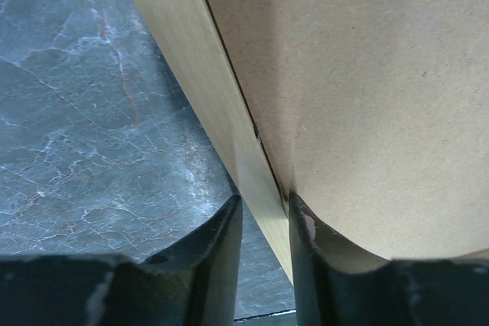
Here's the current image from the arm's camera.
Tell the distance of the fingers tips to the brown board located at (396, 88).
79 mm.
